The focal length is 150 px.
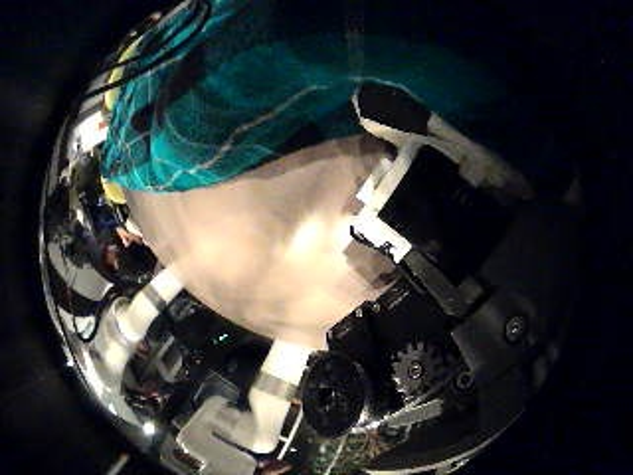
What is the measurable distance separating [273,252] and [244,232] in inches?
1.09

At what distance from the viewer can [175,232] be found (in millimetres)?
159

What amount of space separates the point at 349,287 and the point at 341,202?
2.55 inches

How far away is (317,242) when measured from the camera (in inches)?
3.60

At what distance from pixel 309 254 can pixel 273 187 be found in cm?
4.8

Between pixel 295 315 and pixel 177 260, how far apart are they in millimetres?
242

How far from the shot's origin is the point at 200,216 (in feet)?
0.39

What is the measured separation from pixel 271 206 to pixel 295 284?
0.223 ft

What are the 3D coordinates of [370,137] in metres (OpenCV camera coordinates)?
(0.025, -0.040, 0.053)

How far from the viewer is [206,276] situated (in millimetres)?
185

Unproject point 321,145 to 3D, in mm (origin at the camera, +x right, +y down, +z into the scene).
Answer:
(4, -40, 61)

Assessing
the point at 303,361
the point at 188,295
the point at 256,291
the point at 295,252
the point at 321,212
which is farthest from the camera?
the point at 188,295

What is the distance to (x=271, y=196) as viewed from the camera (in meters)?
0.09

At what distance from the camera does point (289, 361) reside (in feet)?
0.87

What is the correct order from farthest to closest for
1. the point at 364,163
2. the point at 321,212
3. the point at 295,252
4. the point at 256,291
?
1. the point at 256,291
2. the point at 295,252
3. the point at 321,212
4. the point at 364,163

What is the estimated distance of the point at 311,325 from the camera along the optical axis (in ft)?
0.51

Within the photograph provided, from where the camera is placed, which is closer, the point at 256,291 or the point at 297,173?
the point at 297,173

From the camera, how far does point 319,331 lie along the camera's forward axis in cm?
15.9

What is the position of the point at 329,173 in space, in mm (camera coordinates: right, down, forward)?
(8, -29, 68)

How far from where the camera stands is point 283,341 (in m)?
0.23

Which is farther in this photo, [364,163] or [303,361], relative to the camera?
[303,361]

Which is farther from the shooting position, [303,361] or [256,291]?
[303,361]

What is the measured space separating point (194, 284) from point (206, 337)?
27.2 centimetres
